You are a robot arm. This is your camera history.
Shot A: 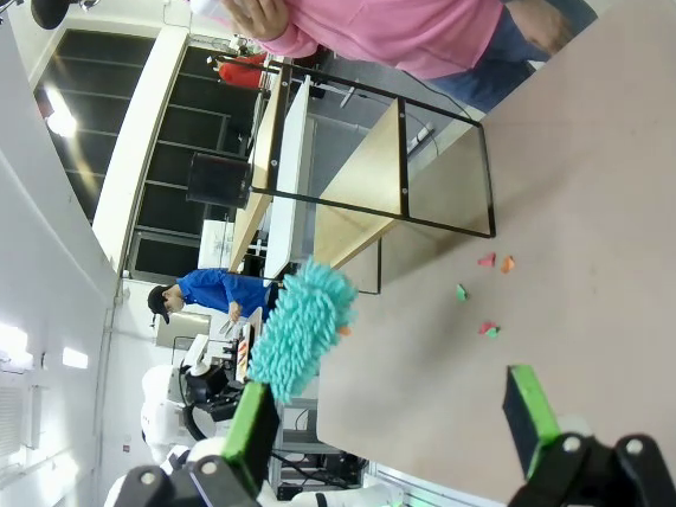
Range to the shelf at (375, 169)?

About 0.62 metres

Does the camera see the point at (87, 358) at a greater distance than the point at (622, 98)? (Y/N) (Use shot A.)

Y

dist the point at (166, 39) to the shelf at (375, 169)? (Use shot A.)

About 5.87 metres

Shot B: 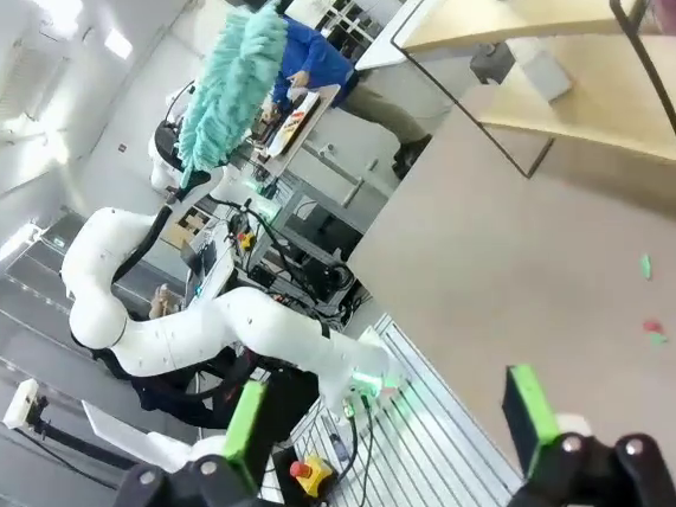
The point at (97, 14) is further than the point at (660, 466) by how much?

About 2.27 metres

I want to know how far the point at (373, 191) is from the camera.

About 2.45 metres

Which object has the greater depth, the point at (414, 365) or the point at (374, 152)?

The point at (374, 152)

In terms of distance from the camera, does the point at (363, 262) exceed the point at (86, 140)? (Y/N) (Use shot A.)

N

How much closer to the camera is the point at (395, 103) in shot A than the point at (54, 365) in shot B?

2.34 metres

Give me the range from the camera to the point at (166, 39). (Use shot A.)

About 5.15 metres

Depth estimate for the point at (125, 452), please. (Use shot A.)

About 4.28 metres

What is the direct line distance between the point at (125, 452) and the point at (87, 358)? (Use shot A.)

About 1.26 metres

